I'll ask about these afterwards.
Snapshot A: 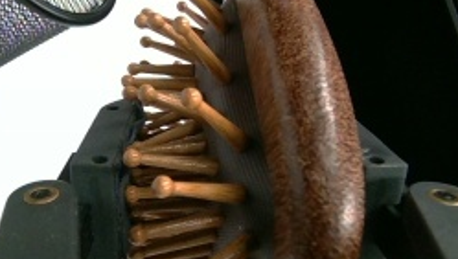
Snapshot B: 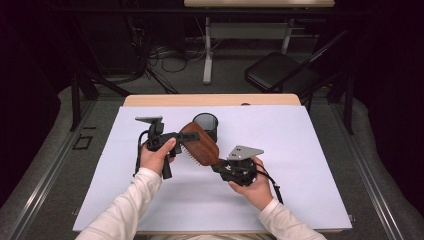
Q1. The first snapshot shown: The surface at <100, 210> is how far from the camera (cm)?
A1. 8.1 centimetres.

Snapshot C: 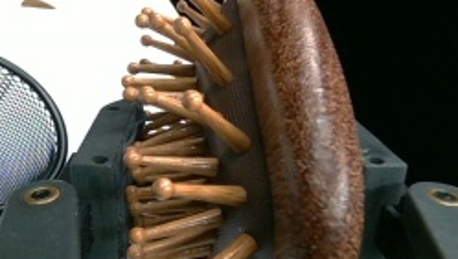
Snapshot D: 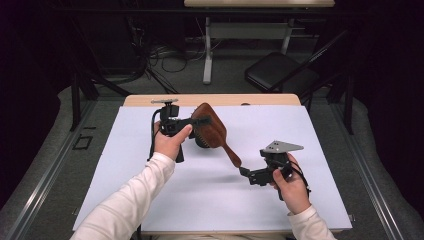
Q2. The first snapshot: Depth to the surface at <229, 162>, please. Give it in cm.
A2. It's 8.5 centimetres away.

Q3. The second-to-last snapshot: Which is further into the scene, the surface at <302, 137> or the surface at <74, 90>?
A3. The surface at <74, 90>, I'd say.

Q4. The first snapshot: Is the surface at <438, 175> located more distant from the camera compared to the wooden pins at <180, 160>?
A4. yes

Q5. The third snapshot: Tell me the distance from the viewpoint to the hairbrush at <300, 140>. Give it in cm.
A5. It's 6.6 centimetres away.

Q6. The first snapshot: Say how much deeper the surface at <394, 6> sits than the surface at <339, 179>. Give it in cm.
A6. 110.1 centimetres, approximately.

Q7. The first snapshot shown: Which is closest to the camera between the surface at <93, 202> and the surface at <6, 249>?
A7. the surface at <6, 249>

